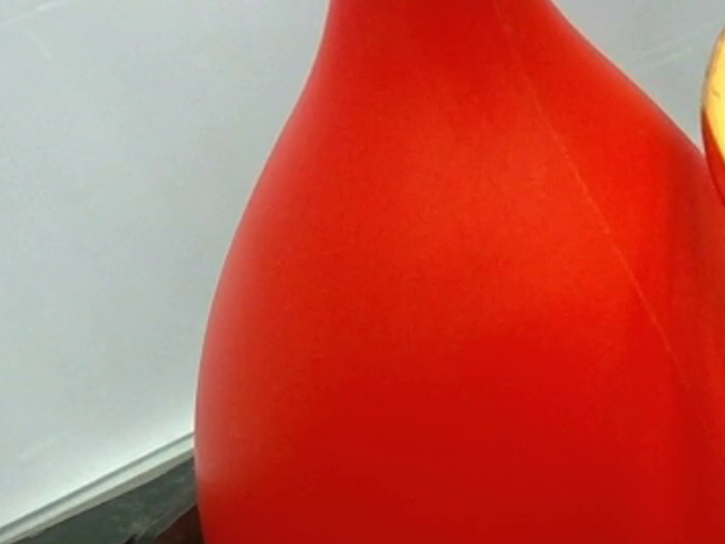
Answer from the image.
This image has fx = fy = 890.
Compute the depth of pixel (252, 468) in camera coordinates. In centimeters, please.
7.8 cm
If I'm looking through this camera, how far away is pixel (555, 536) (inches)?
2.6 in
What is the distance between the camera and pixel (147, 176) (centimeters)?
45.2 cm
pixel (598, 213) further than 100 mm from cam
no
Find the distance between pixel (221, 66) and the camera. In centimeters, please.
43.3 cm
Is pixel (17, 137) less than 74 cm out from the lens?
yes
